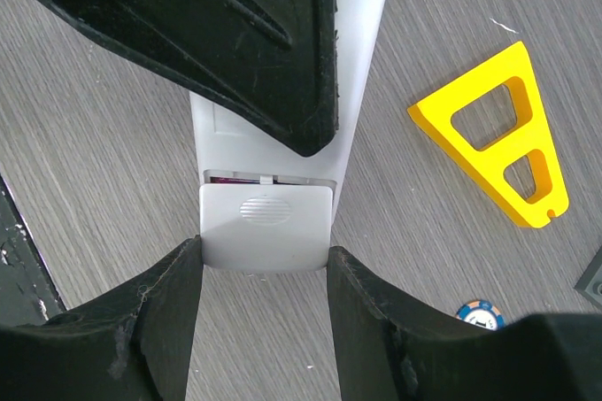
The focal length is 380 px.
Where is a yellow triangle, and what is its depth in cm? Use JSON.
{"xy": [505, 70], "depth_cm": 27.3}
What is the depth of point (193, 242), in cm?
14.1
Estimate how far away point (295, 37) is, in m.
0.09
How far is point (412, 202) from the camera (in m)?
0.28
